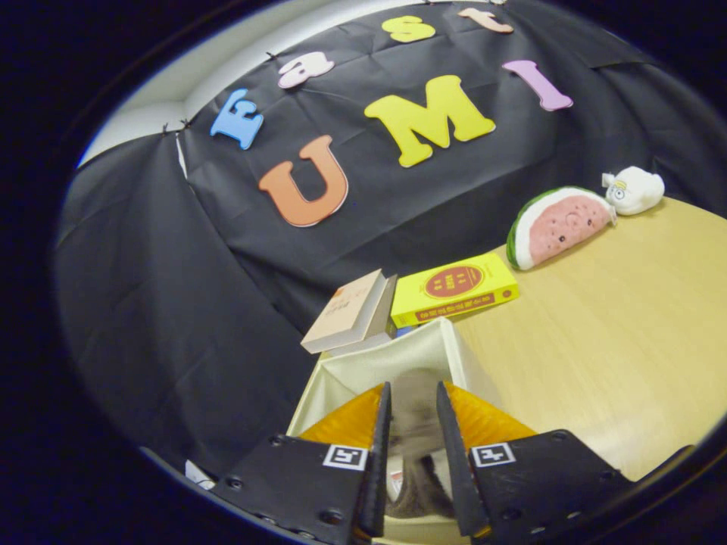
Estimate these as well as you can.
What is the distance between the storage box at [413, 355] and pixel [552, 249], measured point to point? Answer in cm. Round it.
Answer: About 42 cm, straight-line.
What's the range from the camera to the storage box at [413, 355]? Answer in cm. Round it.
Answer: Roughly 26 cm from the viewpoint.
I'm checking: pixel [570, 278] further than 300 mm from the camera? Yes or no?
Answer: yes
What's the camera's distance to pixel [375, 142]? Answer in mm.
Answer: Around 702 mm.
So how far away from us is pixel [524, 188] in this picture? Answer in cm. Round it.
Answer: Depth: 64 cm.
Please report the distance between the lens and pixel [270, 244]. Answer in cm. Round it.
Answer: Depth: 92 cm.
